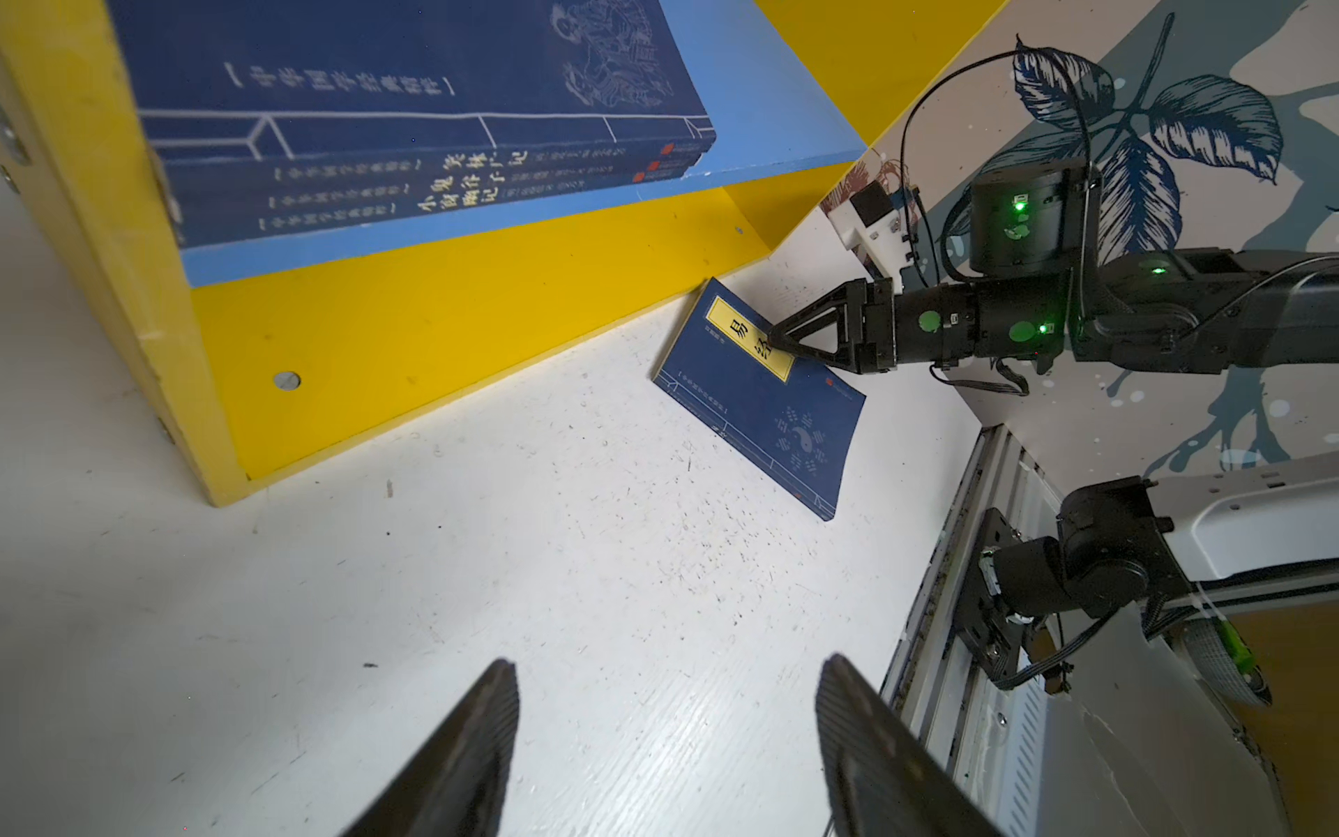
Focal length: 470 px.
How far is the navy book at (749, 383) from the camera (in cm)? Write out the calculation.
Actual span ~ 19.0 cm
Opposite edges: (681, 330), (845, 458)
Span in pixels = sqrt((845 - 681)**2 + (458 - 330)**2) = 208 px
Depth = focal length * actual span / span in pixels = 470 * 19.0 / 208 = 42.9 cm
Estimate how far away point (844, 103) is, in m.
0.440
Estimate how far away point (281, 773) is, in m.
0.173
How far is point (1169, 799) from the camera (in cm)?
47.8
